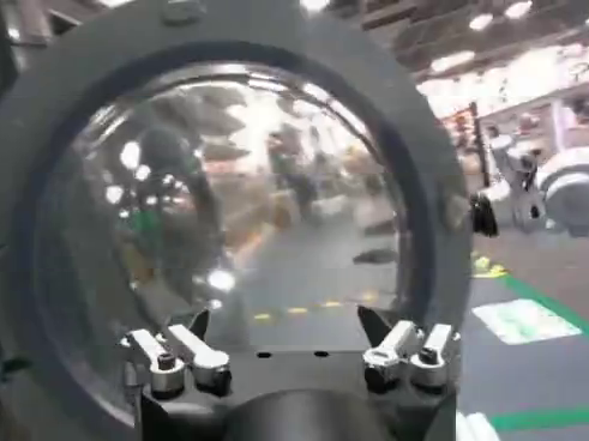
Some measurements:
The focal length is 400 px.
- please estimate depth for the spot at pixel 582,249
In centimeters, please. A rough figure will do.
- Estimated at 185 cm.
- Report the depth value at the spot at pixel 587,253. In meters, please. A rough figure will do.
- About 1.77 m from the camera.
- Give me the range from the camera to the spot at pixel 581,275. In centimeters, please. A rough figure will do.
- That's 156 cm.
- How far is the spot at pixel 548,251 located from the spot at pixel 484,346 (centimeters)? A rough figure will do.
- It comes to 101 cm.
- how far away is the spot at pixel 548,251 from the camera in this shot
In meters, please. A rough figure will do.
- Close to 1.95 m.
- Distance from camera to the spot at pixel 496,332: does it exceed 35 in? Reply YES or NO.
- YES
